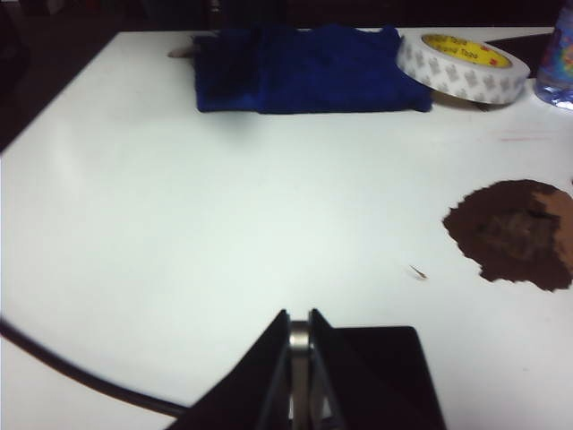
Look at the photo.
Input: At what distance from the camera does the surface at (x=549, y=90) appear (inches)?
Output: 14.8 in
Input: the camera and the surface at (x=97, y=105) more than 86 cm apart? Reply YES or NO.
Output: NO
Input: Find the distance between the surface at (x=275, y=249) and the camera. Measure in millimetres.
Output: 234 mm
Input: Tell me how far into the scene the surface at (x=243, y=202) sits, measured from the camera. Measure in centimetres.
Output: 26.6 cm
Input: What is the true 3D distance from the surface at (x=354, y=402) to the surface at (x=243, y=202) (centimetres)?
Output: 21.1 cm
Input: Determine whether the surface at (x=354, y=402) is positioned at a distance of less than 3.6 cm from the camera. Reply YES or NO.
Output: NO
